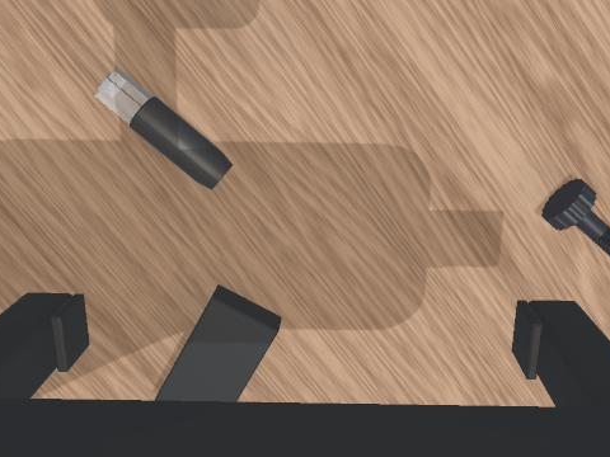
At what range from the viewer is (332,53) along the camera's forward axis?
0.220 metres

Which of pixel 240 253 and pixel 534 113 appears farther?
pixel 240 253

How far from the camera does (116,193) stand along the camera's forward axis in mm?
238

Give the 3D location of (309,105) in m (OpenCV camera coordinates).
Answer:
(0.002, -0.045, 0.225)

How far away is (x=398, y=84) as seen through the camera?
0.726 feet

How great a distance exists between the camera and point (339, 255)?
0.789ft

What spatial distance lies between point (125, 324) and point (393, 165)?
0.409 ft

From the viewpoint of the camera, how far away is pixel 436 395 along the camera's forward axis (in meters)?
0.255

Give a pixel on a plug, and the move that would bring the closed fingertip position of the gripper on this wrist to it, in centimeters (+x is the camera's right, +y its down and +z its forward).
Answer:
[164,130], offset (-4.7, -5.8, 5.7)

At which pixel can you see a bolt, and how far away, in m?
[577, 211], 0.212 m

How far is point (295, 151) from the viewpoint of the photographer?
0.755 ft

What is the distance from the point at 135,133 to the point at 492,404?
17.9 centimetres

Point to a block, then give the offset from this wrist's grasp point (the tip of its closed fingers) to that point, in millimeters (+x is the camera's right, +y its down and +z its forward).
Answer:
(221, 351), offset (-31, 23, 79)

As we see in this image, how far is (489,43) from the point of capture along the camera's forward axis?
0.216m

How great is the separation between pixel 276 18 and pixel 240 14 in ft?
0.041

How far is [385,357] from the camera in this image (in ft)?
0.825

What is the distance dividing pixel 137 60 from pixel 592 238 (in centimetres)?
17.6

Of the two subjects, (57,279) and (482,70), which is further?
(57,279)

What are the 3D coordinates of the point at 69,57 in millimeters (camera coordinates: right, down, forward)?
(-84, -61, 225)

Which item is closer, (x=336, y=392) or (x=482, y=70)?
(x=482, y=70)
